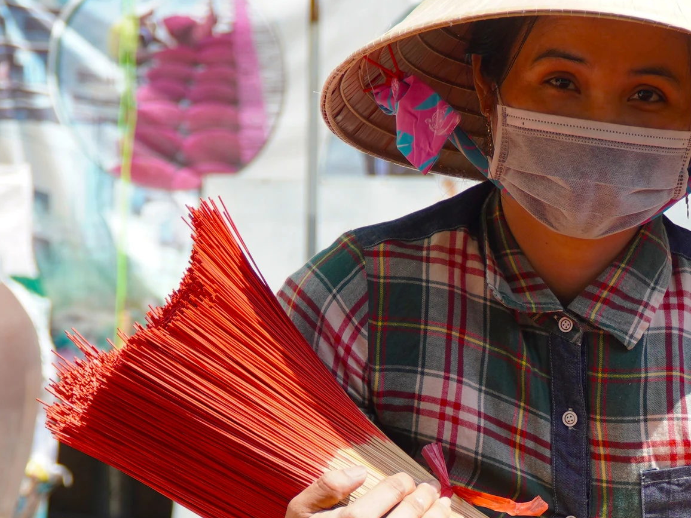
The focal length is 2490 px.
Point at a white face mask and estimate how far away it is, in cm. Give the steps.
Position in the image: (587, 171)
Opposite edges: (492, 158), (685, 181)
Size in pixels = sqrt((685 - 492)^2 + (181 - 158)^2) = 194 px
Actual size ≈ 15.0 cm
Depth = focal length * actual size / size in pixels = 2490 * 15.0 / 194 = 192.5 cm
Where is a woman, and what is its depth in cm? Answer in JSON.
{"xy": [558, 359], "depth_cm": 201.0}
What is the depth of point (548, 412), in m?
2.013
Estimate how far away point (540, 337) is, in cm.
202.7
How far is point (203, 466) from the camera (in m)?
1.870
